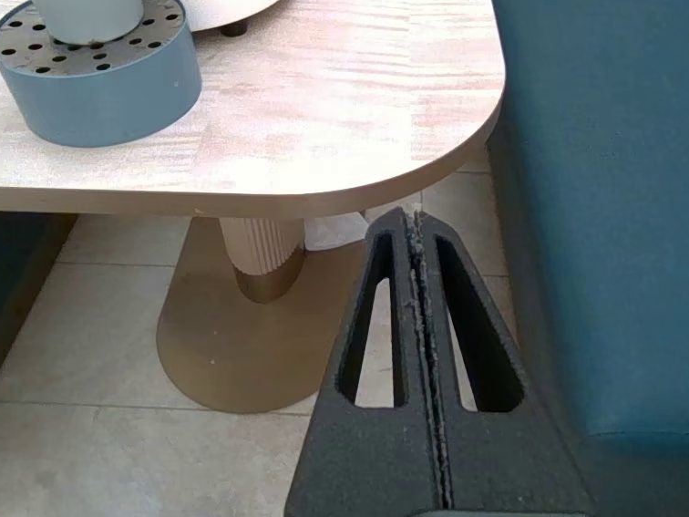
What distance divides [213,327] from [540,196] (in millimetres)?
675

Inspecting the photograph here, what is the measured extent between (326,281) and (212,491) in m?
0.460

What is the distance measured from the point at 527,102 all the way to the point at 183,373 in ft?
2.494

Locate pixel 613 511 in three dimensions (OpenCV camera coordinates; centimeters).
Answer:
(32.5, 30.4, 69.7)

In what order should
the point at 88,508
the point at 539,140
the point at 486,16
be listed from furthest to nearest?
the point at 88,508 > the point at 539,140 > the point at 486,16

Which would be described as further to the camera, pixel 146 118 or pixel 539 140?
pixel 539 140

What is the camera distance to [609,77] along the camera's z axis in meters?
0.917

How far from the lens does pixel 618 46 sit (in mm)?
976

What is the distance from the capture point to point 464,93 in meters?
0.393

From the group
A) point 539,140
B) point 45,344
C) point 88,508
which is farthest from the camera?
point 45,344

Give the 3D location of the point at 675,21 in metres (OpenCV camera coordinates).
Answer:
(0.591, -0.423, 1.024)

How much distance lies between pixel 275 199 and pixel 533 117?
647 mm

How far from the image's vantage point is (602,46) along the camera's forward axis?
3.206 feet

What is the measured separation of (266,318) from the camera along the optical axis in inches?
45.93

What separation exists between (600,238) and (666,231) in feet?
0.277

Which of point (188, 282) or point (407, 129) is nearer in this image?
point (407, 129)

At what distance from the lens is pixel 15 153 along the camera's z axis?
0.366 meters

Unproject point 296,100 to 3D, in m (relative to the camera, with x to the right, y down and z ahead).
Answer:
(-0.032, -0.105, 0.393)

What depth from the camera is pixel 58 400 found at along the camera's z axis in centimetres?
105.5

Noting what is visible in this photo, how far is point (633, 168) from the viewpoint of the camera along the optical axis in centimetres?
77.7

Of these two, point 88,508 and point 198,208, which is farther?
point 88,508

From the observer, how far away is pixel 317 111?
1.260ft

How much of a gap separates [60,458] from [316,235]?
2.039 ft
